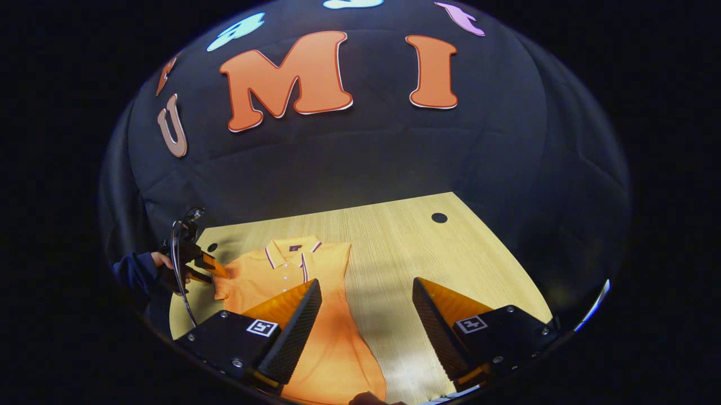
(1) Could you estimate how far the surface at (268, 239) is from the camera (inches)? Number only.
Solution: 20.6
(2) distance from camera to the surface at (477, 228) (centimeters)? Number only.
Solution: 48.0
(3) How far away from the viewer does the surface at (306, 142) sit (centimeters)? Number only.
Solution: 44.8
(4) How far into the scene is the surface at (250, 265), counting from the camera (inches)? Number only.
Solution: 16.6
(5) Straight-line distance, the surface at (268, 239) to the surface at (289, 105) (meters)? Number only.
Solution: 0.459
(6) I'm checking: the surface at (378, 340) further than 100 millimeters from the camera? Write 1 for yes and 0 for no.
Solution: 1
